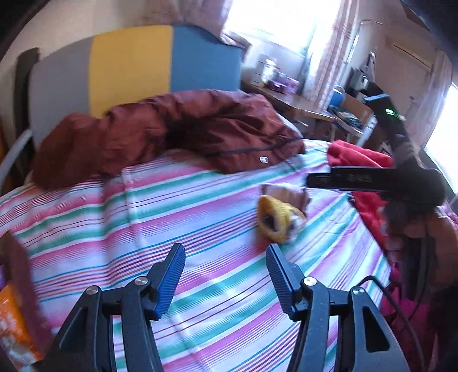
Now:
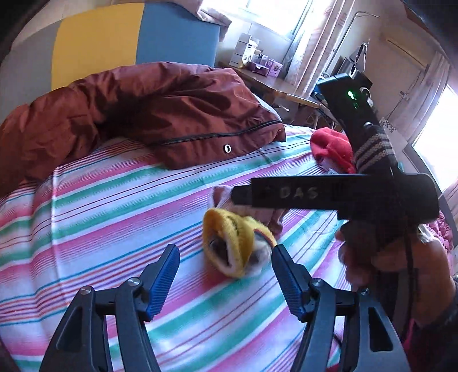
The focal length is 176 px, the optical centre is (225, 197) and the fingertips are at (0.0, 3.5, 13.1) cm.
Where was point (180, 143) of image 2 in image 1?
[231, 155]
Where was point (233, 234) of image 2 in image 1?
[278, 210]
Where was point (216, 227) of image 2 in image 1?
[266, 207]
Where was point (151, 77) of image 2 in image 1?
[205, 103]
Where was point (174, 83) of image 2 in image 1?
[222, 108]
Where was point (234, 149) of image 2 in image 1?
[268, 160]
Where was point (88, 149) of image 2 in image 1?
[154, 155]
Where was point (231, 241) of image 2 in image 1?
[277, 215]
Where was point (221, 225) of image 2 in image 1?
[270, 206]
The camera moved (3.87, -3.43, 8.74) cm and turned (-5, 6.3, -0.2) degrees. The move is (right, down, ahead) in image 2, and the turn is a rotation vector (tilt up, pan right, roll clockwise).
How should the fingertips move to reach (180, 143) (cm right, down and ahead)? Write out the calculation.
Same point in image 1: (231, 155)
Lens distortion: too large to triangulate
Estimated depth ≈ 22.8 cm
Right of the camera ≈ -6.2 cm
Down from the camera ≈ -7.5 cm
From the fingertips = (right, down, depth) − fingertips = (-6.2, -7.5, 22.8) − (0.0, 3.5, 13.1) = (-6.2, -11.0, 9.7) cm
Between the fingers? no
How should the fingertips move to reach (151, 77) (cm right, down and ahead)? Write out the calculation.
Same point in image 1: (205, 103)
Lens distortion: too large to triangulate
Estimated depth ≈ 19.9 cm
Right of the camera ≈ -11.0 cm
Down from the camera ≈ -17.7 cm
From the fingertips = (right, down, depth) − fingertips = (-11.0, -17.7, 19.9) − (0.0, 3.5, 13.1) = (-11.0, -21.2, 6.8) cm
Between the fingers? no
